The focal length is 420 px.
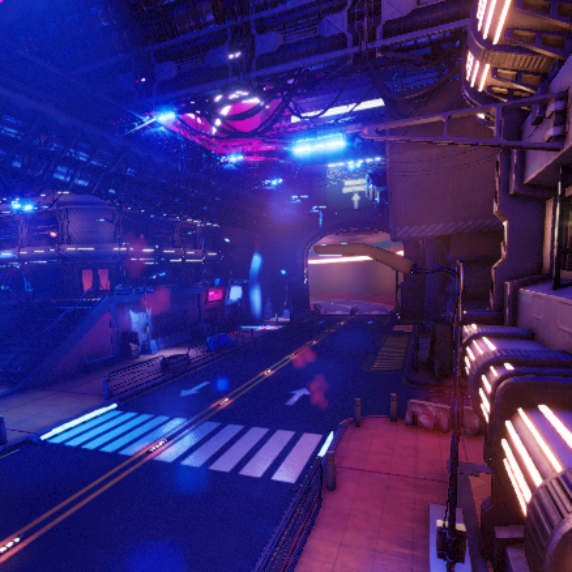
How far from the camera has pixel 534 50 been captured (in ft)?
19.5

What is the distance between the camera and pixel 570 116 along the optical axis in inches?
208

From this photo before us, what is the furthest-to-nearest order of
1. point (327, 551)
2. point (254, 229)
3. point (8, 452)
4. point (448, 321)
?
1. point (254, 229)
2. point (448, 321)
3. point (8, 452)
4. point (327, 551)

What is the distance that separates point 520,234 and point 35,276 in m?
40.3

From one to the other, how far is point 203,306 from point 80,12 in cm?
2556

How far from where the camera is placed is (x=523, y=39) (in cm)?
617

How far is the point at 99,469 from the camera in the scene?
12133mm

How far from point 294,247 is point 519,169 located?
4797 cm

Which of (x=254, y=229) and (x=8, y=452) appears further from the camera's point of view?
(x=254, y=229)

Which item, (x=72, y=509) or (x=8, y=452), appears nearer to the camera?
(x=72, y=509)

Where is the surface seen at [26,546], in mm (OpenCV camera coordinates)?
(-5916, 5947, 8323)

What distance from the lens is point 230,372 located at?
25.1 m

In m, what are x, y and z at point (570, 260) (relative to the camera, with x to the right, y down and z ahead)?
(4.40, -0.33, 7.21)

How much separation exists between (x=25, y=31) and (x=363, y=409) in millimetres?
24600

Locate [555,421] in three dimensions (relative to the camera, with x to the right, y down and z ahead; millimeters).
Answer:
(1786, 928, 2934)

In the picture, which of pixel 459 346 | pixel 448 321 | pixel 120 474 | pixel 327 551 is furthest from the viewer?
pixel 448 321

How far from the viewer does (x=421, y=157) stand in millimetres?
20325

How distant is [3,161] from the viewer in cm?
1610

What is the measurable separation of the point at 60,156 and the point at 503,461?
19.5m

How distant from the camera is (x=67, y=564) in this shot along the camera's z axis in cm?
779

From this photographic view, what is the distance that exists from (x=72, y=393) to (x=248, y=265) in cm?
3758

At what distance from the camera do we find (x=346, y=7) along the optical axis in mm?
17552
